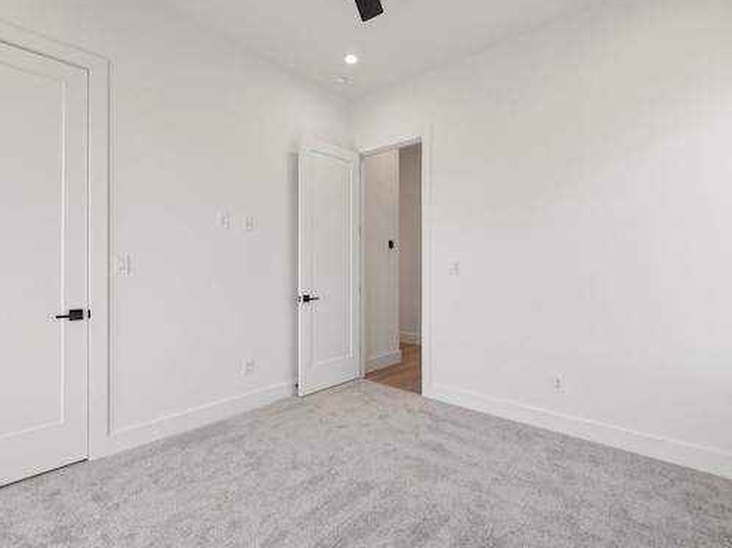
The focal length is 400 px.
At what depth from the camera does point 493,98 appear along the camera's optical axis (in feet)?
10.1

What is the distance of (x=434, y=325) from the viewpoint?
11.3 feet

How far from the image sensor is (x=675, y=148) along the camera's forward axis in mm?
2348

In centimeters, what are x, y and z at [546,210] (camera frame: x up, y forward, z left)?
(45, 284, -125)

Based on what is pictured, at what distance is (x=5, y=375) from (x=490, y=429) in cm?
288

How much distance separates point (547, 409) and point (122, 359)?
111 inches

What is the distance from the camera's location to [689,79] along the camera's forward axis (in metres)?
2.30

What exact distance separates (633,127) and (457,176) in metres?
1.19

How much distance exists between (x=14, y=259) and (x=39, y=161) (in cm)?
53

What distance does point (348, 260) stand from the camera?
3873 millimetres

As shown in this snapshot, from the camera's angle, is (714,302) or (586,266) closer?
(714,302)

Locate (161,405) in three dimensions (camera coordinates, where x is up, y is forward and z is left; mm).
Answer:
(-865, 2659, 1351)

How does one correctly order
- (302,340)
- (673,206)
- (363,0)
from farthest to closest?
(302,340) → (673,206) → (363,0)

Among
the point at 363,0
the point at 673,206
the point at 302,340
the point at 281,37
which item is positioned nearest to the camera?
the point at 363,0

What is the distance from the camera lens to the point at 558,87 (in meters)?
2.76

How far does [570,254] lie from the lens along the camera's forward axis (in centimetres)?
275

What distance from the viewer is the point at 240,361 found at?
311 cm

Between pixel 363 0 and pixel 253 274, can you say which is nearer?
pixel 363 0

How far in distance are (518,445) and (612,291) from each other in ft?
3.72

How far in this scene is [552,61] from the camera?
9.12 feet

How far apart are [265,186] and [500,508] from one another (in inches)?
105

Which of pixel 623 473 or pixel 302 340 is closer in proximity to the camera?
pixel 623 473

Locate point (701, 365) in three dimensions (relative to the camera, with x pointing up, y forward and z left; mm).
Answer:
(-504, 2325, -1857)
